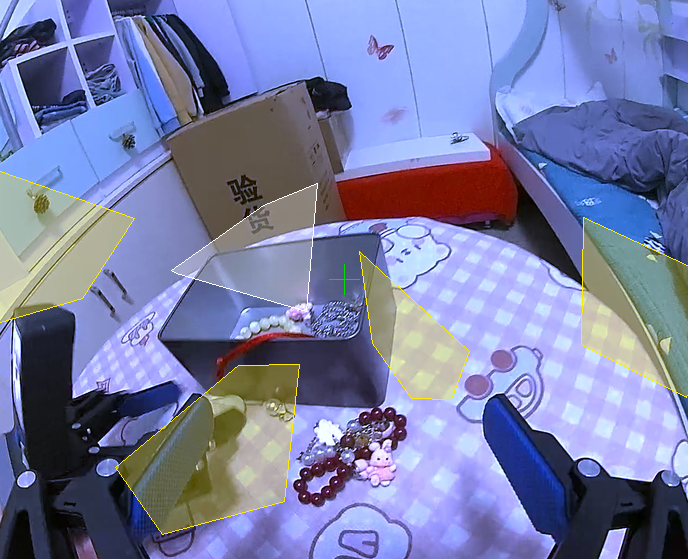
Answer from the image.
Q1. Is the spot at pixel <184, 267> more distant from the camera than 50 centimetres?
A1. Yes

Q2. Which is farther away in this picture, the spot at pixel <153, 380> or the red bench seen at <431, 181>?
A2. The red bench seen at <431, 181>

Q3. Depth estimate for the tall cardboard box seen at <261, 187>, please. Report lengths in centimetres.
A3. 105.8 centimetres

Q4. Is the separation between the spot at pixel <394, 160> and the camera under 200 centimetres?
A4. Yes

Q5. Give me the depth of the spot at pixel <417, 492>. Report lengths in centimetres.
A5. 15.1 centimetres

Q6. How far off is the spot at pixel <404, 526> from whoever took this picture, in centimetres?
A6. 13.7 centimetres

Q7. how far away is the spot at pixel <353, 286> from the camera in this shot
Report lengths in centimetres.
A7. 26.4 centimetres

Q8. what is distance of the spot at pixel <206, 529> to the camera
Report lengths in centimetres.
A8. 15.3 centimetres

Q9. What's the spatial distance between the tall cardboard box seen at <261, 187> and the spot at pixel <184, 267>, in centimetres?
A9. 37.7 centimetres

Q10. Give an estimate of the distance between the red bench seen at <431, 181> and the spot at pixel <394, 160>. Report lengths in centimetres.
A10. 18.4 centimetres

